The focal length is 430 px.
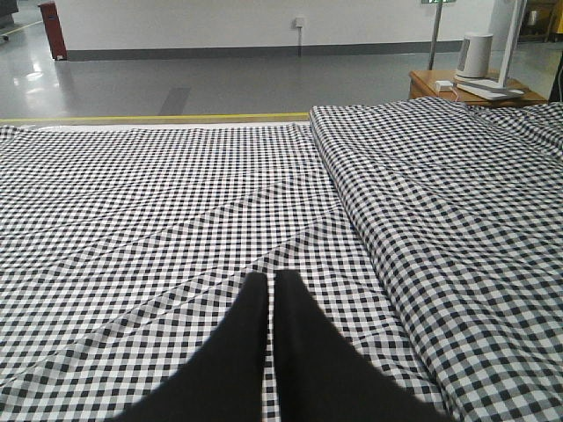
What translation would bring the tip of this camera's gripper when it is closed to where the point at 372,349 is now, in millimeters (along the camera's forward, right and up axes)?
(526, 148, -201)

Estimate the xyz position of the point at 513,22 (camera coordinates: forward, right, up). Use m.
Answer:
(1.612, 0.890, 0.637)

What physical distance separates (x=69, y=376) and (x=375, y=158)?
0.79 metres

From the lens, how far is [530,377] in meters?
0.50

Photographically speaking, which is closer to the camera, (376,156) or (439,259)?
(439,259)

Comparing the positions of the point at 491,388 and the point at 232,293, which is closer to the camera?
the point at 491,388

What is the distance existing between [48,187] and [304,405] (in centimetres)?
121.4

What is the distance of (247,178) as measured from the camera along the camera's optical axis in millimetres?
1145

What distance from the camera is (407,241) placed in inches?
29.22

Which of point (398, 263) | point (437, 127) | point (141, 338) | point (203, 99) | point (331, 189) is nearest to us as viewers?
point (141, 338)

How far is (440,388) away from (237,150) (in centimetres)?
89.3

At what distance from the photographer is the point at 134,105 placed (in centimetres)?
340.8

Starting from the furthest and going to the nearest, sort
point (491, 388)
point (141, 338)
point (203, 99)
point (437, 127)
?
point (203, 99), point (437, 127), point (141, 338), point (491, 388)

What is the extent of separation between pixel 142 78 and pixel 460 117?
3452 millimetres

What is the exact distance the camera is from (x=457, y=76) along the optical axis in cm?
190.2

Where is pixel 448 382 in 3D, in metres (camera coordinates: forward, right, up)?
(0.539, 0.216, -0.233)

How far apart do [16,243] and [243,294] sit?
3.192 feet

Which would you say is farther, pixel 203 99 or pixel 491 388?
pixel 203 99

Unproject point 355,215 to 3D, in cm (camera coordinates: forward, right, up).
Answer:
(90.5, 17.4, -4.6)

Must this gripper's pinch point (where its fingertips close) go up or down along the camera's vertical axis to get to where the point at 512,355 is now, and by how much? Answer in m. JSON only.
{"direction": "down", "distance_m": 0.166}

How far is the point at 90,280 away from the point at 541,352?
2.352 ft

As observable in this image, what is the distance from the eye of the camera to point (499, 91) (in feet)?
5.54

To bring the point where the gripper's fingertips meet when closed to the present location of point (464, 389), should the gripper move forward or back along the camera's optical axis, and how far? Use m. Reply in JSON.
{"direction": "forward", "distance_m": 0.396}

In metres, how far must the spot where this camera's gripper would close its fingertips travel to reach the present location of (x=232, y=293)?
0.66

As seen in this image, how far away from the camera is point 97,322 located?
706 millimetres

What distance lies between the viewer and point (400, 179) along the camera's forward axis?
3.074 ft

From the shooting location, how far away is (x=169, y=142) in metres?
1.37
